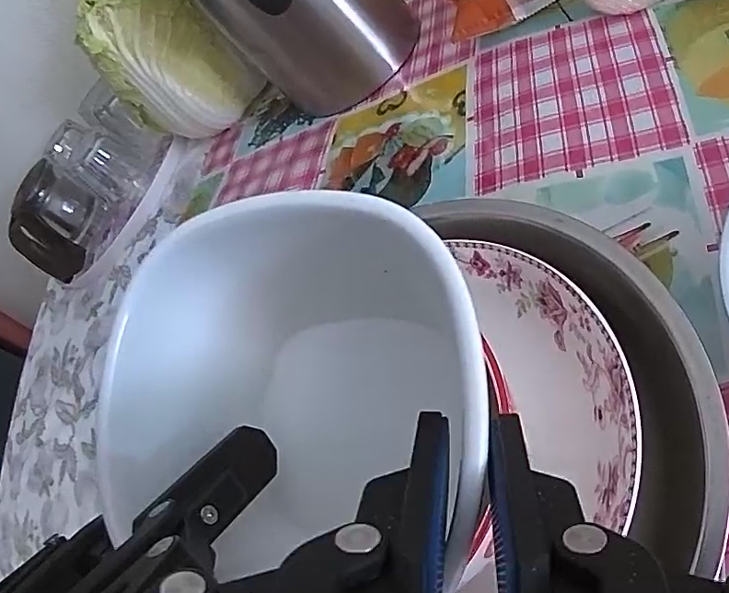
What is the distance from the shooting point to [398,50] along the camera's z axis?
408 millimetres

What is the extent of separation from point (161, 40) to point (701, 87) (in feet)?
1.319

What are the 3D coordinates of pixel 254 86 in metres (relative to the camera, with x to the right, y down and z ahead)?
(-0.108, -0.194, 0.498)

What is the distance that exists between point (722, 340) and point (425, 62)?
299 millimetres

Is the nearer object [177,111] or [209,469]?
[209,469]

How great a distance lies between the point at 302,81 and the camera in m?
0.415

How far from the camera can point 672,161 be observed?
243 mm

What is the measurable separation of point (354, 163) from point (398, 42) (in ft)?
0.356

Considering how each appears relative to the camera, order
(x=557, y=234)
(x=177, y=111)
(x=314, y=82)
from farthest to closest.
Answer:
(x=177, y=111) → (x=314, y=82) → (x=557, y=234)

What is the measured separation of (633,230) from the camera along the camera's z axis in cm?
24.2

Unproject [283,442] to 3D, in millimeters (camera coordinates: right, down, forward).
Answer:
(-27, 48, 181)

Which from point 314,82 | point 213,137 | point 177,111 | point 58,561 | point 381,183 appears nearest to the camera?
point 58,561

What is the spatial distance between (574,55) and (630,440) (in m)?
0.248

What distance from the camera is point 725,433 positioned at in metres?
0.136

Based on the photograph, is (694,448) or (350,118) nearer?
(694,448)

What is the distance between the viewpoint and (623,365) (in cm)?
16.1

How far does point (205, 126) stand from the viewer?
0.496 metres

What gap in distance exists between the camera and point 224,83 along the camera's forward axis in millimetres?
470

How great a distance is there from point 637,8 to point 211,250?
29.8 centimetres

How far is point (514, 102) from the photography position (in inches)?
12.54

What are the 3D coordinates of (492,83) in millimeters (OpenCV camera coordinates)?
(80, -137, 338)

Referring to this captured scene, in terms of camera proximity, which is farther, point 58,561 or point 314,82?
point 314,82

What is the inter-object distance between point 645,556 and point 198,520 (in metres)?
0.111
